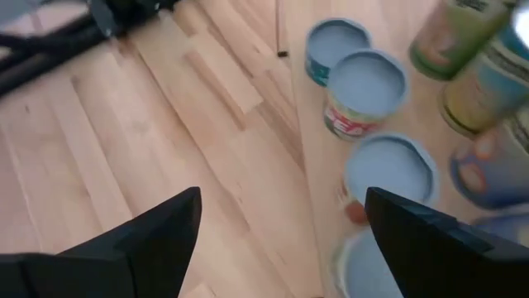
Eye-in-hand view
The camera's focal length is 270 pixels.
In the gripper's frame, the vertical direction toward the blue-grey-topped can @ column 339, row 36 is up.
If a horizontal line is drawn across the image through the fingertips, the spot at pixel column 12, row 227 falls below it.
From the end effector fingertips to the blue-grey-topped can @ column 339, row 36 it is 22.3 cm.
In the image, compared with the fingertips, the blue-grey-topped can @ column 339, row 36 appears higher.
